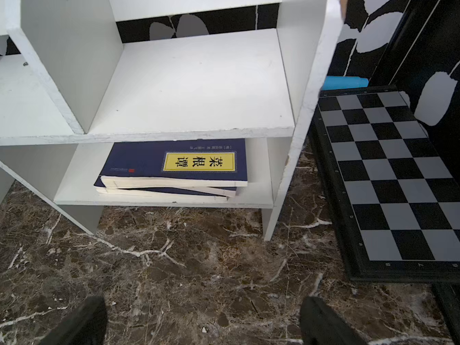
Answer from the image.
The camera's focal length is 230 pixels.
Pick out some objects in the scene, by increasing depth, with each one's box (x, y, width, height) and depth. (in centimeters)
1. dark blue book: [178, 187, 59, 10], 29.0 cm
2. dark blue book: [100, 139, 148, 50], 29.2 cm
3. dark blue book: [94, 176, 134, 27], 30.8 cm
4. white wooden shelf: [54, 138, 219, 70], 34.0 cm
5. bright blue object: [321, 76, 48, 14], 55.0 cm

